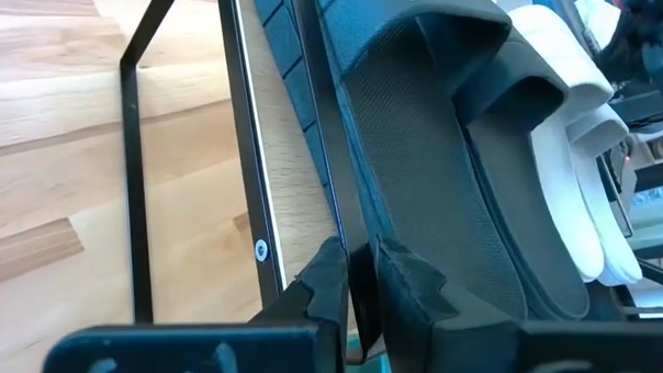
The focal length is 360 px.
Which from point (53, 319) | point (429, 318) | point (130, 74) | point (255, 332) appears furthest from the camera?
point (130, 74)

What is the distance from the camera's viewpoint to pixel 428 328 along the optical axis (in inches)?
2.43

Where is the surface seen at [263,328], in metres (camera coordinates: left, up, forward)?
(0.007, -0.014, 0.035)

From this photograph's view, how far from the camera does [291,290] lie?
69mm

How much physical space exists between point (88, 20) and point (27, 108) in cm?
7.7

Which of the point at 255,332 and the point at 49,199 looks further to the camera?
the point at 49,199

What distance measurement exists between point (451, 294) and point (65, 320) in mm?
208

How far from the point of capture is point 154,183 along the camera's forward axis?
0.234 metres

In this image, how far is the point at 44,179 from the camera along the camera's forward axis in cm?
19.6

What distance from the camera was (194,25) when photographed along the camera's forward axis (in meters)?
0.298

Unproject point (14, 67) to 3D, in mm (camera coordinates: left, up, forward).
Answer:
(184, 69, 203)

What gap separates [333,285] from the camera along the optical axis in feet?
0.236

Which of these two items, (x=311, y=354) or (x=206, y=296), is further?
(x=206, y=296)

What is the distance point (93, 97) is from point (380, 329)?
23.1cm

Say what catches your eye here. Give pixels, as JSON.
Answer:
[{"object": "outer black slide", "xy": [413, 153]}]

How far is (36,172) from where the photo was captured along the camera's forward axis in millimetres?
195

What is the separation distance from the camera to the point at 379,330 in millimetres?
95

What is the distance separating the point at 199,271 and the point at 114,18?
0.619 ft
